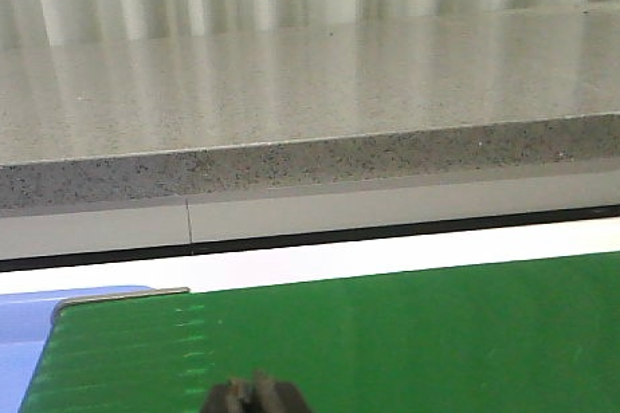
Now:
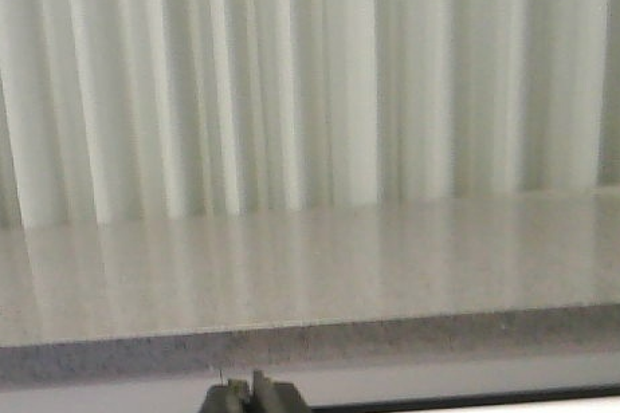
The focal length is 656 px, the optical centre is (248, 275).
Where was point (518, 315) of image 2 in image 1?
[498, 131]
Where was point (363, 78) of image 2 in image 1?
out of view
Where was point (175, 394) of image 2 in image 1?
[139, 221]
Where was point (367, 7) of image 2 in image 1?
out of view
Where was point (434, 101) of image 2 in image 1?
out of view
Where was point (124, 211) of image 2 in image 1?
[78, 32]
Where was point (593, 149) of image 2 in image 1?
out of view
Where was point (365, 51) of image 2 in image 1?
out of view
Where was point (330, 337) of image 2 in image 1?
[301, 158]
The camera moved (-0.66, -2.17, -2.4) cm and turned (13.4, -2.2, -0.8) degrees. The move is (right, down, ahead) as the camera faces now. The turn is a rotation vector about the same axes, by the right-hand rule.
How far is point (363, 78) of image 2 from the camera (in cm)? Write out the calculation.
Match in image 1: out of view, so can't triangulate
Estimated depth ≈ 105.4 cm
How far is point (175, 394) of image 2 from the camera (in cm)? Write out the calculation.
Match in image 1: (139, 221)
Lens distortion: small
Corrected for the turn = (139, 221) rotated by (-13.4, 2.2, 0.8) degrees = (164, 374)
Disparity in y = 374 - 394 = -20 px
Pixels from centre = 374 - 275 = 99 px
Depth = (focal length · move down - pixels from centre · move ahead) / disparity = (656 · (-2.17) - 99 · (-2.4)) / (-20) = (-1423.52 - (-237.6)) / (-20) = -1185.92 / (-20) = 59.3 cm
